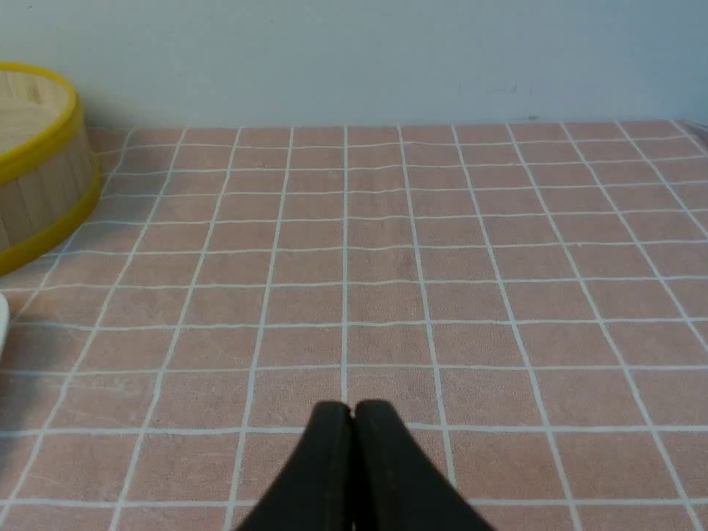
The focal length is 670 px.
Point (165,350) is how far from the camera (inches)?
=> 13.8in
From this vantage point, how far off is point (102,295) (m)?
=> 0.395m
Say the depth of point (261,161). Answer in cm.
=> 54.0cm
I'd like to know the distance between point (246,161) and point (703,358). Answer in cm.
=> 35.5cm
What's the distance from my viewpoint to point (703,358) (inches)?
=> 13.2in
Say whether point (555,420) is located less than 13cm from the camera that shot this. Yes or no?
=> no
